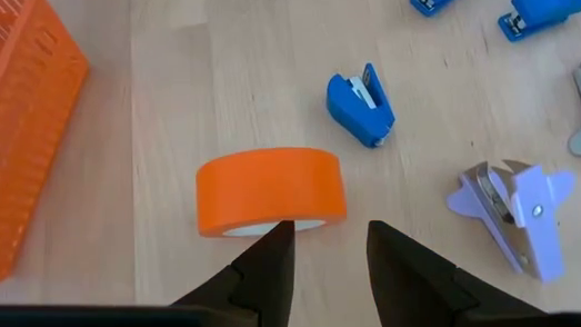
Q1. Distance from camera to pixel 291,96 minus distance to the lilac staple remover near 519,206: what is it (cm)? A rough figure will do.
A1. 6 centimeters

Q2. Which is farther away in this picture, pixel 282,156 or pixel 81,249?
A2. pixel 81,249

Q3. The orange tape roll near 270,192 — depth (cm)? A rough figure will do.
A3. 12 centimeters

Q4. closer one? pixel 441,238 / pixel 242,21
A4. pixel 441,238

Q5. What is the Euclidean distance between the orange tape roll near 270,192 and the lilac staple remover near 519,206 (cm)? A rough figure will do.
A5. 9 centimeters

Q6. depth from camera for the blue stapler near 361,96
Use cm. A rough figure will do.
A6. 18 centimeters

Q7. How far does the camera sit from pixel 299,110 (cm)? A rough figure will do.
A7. 19 centimeters

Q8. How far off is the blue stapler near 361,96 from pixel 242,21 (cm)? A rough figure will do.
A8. 9 centimeters

